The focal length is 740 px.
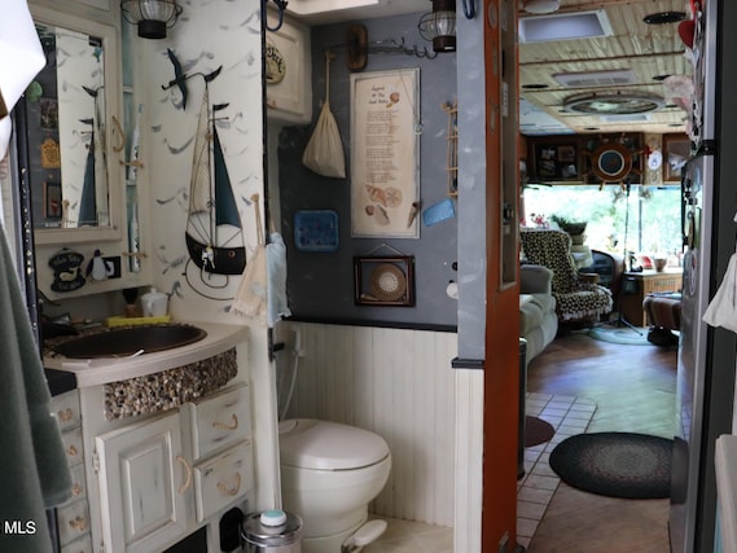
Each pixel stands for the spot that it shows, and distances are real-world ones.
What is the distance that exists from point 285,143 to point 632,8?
5.94 feet

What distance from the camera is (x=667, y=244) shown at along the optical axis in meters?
9.52

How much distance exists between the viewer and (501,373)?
110 inches

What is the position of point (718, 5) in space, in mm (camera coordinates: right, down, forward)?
(1071, -829, 2250)

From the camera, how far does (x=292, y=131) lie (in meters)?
3.49

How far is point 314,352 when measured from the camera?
361cm

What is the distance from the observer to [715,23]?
226cm

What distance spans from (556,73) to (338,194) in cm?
262

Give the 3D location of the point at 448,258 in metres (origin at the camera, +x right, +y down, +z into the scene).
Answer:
(0.36, -0.08, 3.27)

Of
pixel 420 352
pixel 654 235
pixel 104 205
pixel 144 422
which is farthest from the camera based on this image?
pixel 654 235

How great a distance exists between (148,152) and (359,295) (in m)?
1.19

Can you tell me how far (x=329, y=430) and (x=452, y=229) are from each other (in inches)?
40.0

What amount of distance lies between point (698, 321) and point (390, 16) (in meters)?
1.85

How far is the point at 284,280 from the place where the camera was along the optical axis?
268 centimetres

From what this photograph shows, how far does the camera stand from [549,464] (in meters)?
4.13

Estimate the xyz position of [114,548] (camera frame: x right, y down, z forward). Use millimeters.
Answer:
(-703, 753, 2066)

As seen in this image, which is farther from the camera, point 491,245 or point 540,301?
point 540,301

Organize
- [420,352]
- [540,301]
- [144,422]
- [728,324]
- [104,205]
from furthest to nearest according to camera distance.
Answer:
[540,301]
[420,352]
[104,205]
[144,422]
[728,324]

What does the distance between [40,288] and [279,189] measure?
4.57ft

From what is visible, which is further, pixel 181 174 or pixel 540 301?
pixel 540 301

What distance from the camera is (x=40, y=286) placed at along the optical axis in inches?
94.6

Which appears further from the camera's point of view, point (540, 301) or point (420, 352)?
point (540, 301)

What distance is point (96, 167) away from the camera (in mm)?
2590
